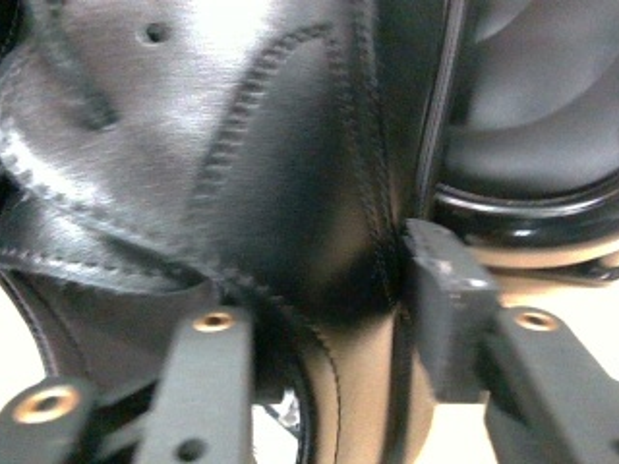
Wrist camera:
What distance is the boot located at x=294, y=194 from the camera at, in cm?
7.5 centimetres.

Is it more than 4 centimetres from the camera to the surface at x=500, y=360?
Yep.

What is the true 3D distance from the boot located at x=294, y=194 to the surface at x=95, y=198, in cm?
3.2 centimetres.

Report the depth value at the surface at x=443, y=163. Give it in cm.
12.6 centimetres.

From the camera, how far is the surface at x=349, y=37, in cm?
7.6 centimetres.

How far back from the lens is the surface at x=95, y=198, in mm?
67 millimetres.

